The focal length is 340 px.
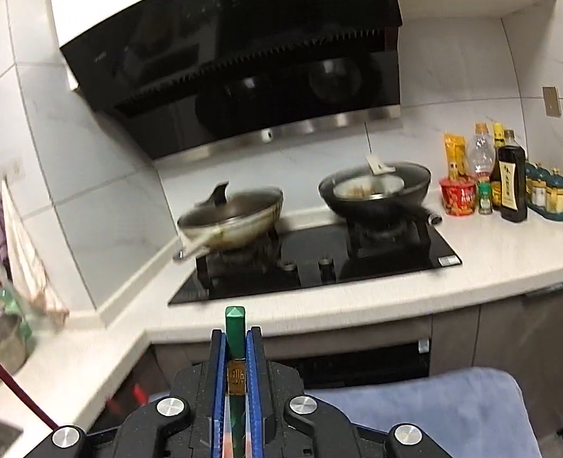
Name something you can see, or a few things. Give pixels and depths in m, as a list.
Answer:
- blue cloth (443, 415): 0.421 m
- kitchen counter (508, 267): 0.656 m

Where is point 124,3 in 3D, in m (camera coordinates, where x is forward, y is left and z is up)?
(0.671, 0.381, 0.604)

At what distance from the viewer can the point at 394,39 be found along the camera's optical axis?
800 mm

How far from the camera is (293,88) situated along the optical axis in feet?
3.218

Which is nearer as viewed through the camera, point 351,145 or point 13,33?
point 13,33

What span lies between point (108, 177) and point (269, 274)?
1.886ft

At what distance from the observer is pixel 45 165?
682 millimetres

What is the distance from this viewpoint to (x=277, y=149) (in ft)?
3.874

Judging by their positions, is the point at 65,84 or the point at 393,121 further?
the point at 393,121

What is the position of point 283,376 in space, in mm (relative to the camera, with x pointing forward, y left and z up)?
(92, -1, -43)

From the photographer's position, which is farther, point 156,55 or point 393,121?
point 393,121

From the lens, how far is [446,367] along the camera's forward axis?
2.341 ft

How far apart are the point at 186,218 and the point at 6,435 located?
2.507 ft

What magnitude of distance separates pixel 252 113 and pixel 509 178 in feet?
2.704

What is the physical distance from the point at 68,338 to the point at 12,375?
20.4 centimetres

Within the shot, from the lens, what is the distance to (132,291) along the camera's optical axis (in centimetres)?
94.2

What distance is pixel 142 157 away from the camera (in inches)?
45.38

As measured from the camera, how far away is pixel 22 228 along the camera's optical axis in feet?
2.346
